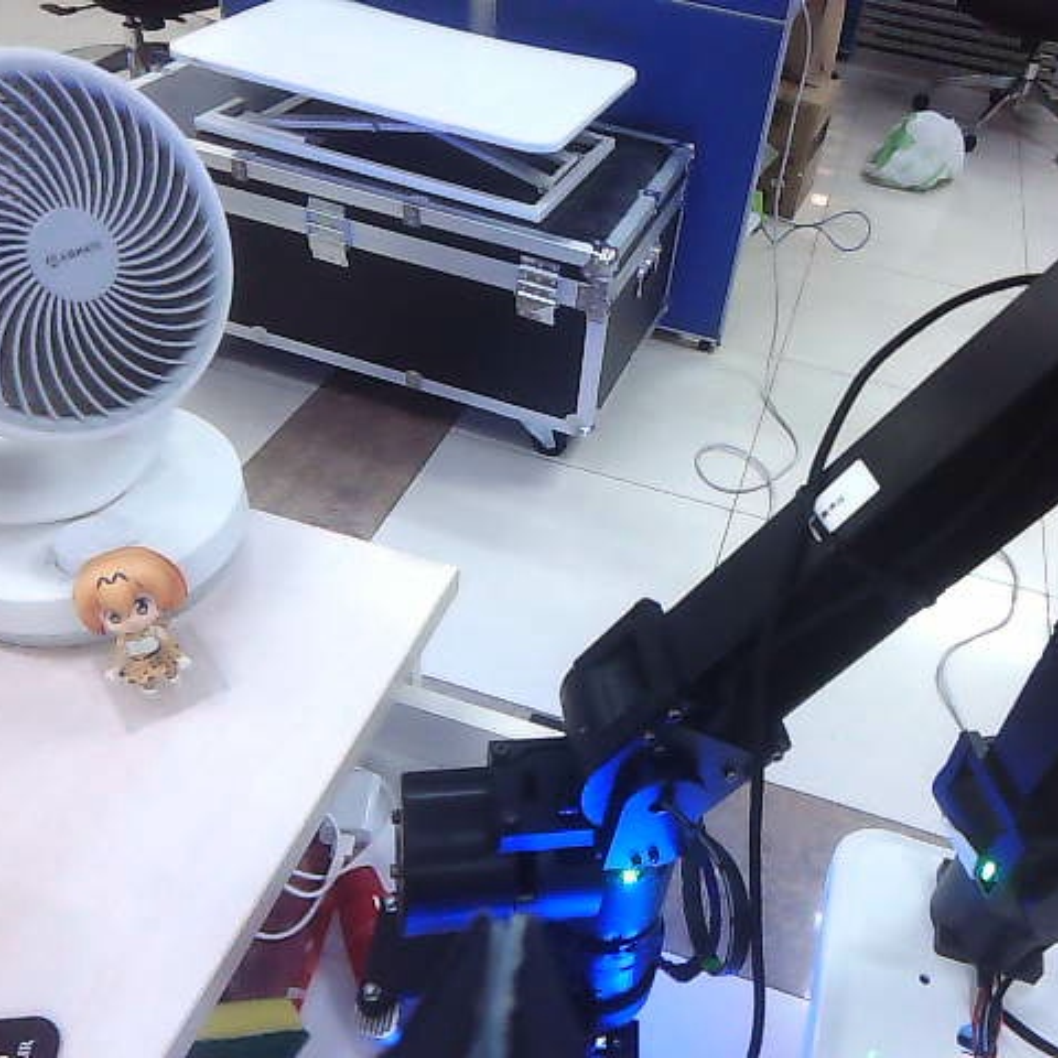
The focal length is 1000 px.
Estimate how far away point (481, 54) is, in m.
1.88
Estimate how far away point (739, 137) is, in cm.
197.5
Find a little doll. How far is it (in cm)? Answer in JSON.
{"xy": [131, 589], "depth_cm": 55.0}
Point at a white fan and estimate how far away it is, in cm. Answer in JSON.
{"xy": [58, 247], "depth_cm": 50.8}
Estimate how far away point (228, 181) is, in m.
1.81
